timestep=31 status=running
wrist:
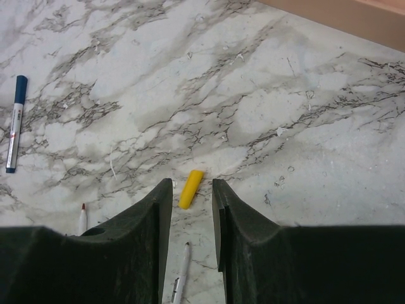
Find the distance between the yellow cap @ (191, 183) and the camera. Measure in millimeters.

248 millimeters

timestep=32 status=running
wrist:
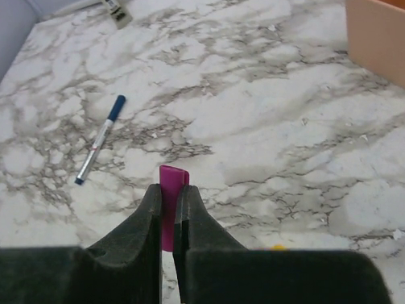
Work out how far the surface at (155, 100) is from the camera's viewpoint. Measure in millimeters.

438 millimeters

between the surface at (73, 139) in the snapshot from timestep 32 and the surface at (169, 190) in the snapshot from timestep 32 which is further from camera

the surface at (73, 139) in the snapshot from timestep 32

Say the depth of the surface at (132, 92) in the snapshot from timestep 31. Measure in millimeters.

299 millimeters

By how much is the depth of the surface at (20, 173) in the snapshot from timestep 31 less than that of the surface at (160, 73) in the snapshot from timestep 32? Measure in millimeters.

117 millimeters

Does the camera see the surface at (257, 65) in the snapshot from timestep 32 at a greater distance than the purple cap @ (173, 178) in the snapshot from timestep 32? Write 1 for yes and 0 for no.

1

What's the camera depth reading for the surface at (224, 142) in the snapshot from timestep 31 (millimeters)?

253 millimeters

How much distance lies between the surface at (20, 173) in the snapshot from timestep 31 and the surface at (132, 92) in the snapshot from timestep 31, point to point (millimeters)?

204 millimeters

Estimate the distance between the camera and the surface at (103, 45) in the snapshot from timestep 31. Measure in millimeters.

325 millimeters

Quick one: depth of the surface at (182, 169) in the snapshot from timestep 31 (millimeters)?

265 millimeters

